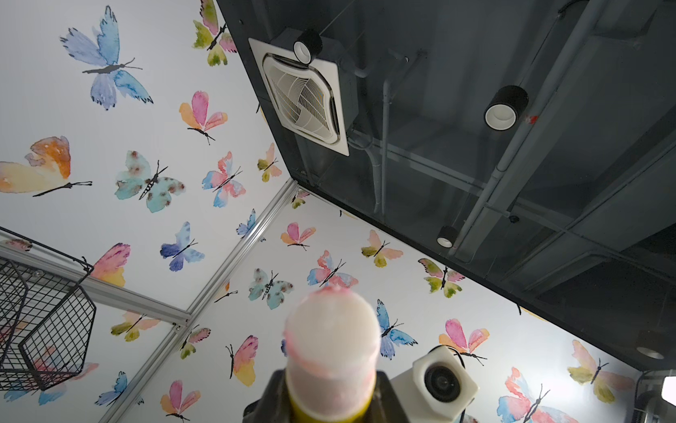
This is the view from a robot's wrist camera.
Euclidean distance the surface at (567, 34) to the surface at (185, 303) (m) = 2.349
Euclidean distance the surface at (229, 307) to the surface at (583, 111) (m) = 2.443
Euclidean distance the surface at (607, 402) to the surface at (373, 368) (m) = 0.856
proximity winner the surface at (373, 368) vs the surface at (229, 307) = surface at (373, 368)
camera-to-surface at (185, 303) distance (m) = 0.759
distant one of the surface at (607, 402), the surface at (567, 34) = surface at (567, 34)
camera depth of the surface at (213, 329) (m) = 0.766
